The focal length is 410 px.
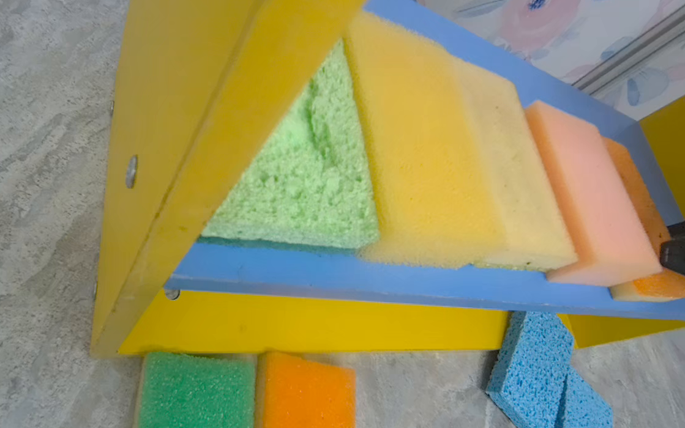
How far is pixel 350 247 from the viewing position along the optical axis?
0.535 ft

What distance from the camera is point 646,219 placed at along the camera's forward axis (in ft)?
1.05

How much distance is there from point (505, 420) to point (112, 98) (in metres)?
0.43

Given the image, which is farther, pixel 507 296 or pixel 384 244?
pixel 507 296

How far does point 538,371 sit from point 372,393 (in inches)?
7.51

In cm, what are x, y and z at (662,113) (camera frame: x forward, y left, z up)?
(46.5, -32.2, 9.4)

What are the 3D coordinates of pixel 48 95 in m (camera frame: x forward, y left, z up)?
(0.266, 0.203, 0.076)

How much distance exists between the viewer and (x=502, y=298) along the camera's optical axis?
22.2 centimetres

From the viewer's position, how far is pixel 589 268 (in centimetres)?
23.7

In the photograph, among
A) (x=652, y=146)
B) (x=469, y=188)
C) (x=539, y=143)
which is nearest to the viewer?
(x=469, y=188)

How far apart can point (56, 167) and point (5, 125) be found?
3.8 centimetres

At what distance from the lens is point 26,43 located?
0.27 m

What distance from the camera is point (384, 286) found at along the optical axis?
0.18m

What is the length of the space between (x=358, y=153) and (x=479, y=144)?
0.08m

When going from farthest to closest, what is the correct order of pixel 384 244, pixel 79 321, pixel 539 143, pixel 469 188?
pixel 539 143 → pixel 79 321 → pixel 469 188 → pixel 384 244

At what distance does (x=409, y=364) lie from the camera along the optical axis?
356mm

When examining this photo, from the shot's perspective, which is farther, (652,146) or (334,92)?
(652,146)

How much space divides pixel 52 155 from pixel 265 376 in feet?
0.64

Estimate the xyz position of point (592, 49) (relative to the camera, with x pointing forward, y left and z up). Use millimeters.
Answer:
(809, -441, 272)

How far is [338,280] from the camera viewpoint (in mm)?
165

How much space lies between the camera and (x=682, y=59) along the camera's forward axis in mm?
776

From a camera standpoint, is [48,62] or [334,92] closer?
[334,92]

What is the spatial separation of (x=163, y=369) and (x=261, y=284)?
119mm
